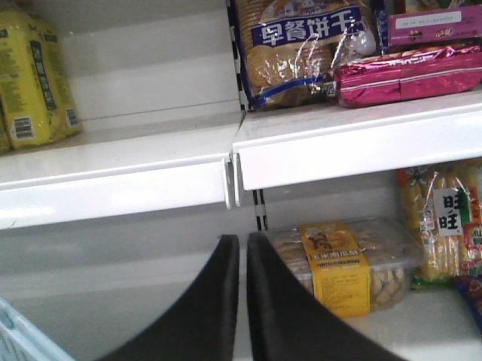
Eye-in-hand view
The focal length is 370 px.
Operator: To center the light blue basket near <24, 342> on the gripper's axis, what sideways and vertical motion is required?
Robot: Left 17 centimetres and down 16 centimetres.
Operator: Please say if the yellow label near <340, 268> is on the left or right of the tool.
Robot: Right.
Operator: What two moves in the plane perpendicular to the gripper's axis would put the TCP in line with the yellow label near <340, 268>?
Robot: Right 13 centimetres and down 22 centimetres.
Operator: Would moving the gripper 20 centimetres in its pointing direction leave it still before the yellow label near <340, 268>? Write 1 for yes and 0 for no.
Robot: 1
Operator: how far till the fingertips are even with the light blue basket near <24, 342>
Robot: Approximately 12 centimetres.
